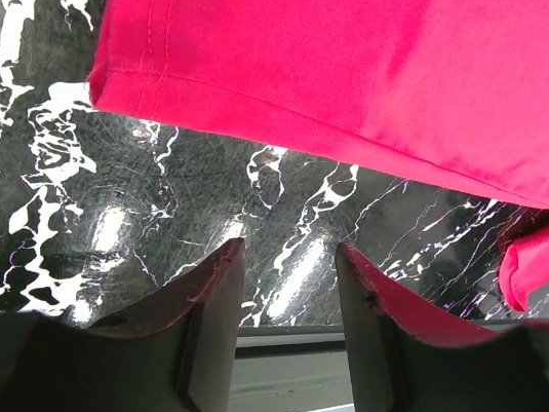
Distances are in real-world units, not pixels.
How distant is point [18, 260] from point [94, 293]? Around 0.045 m.
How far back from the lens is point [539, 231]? Around 0.359 m.
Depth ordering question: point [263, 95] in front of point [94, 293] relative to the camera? Yes.
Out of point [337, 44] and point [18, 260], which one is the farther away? Point [18, 260].
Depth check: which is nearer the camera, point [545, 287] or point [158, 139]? Point [158, 139].
